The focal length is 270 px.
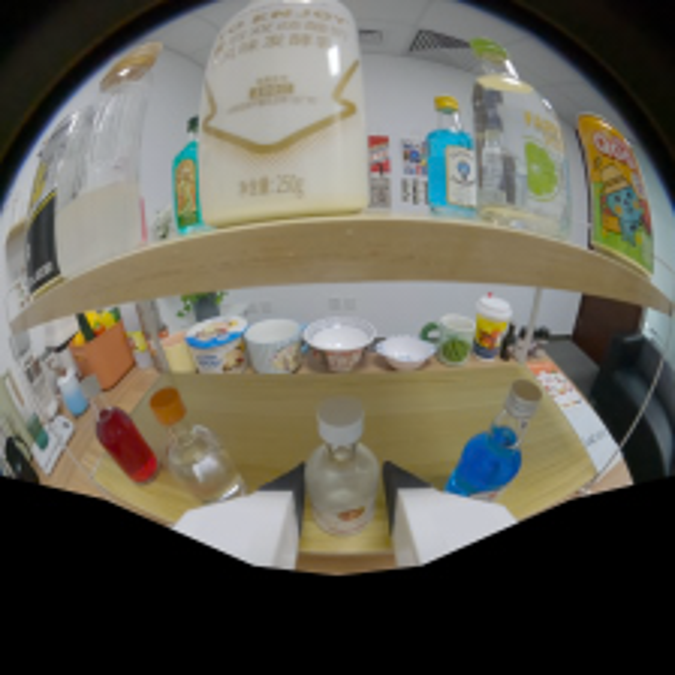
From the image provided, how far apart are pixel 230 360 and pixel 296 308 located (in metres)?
1.517

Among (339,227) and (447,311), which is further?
(447,311)

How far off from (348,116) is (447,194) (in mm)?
119

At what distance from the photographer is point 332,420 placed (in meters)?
0.098

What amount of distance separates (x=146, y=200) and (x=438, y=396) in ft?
5.029

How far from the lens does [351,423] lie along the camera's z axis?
9.7 cm

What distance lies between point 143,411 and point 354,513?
260 millimetres

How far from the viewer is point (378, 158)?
4.864 feet

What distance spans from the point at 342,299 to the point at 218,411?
1781 mm

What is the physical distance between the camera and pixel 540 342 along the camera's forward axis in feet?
1.763

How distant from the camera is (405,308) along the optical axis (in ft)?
6.569

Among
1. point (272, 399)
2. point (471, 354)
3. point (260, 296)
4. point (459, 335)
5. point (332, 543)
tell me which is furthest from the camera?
point (260, 296)

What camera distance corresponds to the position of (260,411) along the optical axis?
24.1 cm

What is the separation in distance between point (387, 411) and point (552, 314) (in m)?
2.749

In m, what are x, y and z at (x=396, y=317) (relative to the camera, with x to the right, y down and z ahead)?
(0.461, -0.169, 2.037)

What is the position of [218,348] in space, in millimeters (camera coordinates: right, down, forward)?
(-240, 18, 494)

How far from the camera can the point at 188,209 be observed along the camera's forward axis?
151 millimetres

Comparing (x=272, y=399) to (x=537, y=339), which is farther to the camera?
(x=537, y=339)

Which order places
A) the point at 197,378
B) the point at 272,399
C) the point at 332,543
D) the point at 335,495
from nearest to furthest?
the point at 335,495, the point at 332,543, the point at 272,399, the point at 197,378

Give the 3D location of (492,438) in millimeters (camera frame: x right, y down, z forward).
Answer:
(82, 52, 114)

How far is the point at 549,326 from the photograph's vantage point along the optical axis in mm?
2025

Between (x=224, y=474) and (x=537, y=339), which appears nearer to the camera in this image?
(x=224, y=474)

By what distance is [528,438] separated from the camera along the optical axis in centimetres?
18.0
